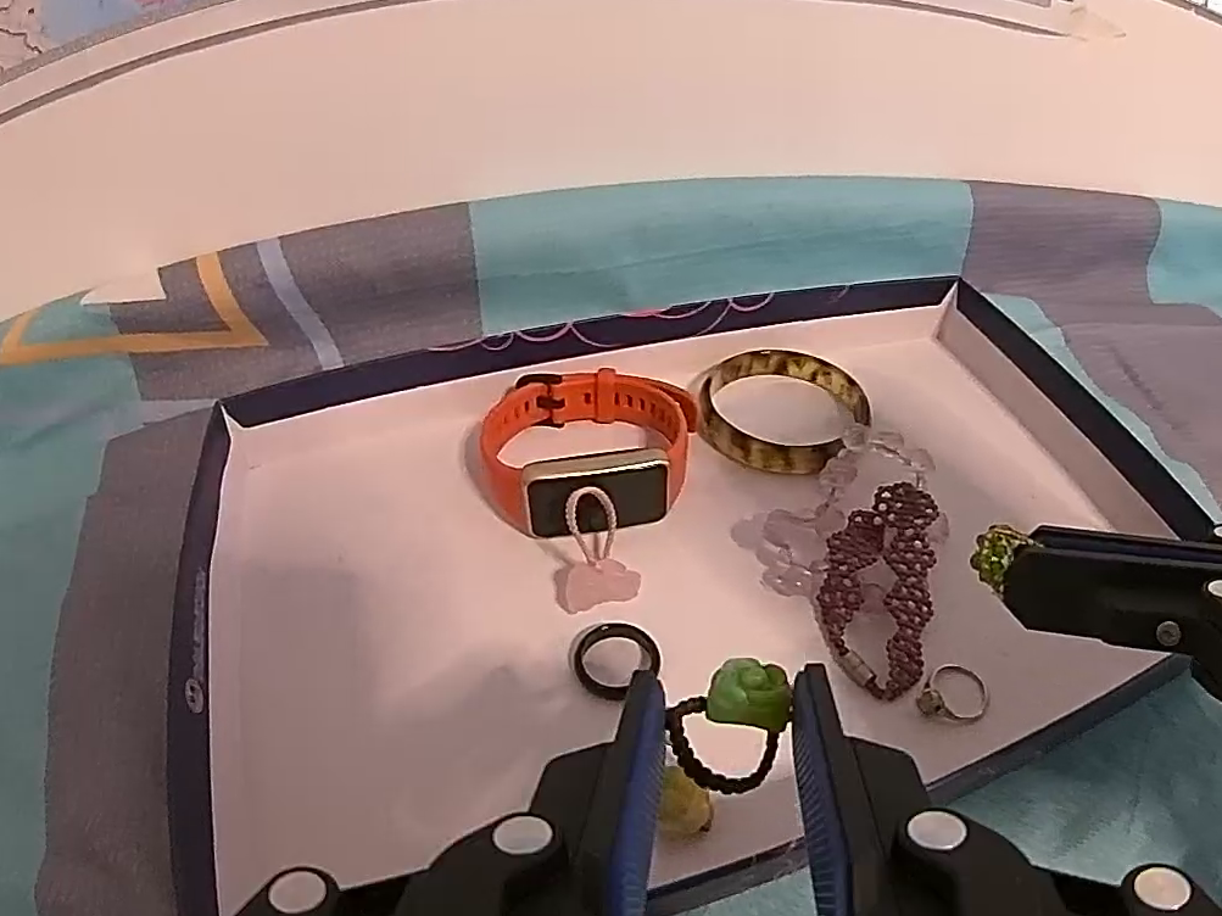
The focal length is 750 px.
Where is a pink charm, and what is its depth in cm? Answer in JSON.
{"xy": [584, 586], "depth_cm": 20.4}
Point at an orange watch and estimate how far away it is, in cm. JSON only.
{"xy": [645, 476], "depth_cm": 21.2}
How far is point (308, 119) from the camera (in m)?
0.242
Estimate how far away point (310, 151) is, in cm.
25.1
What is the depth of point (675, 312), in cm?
26.3
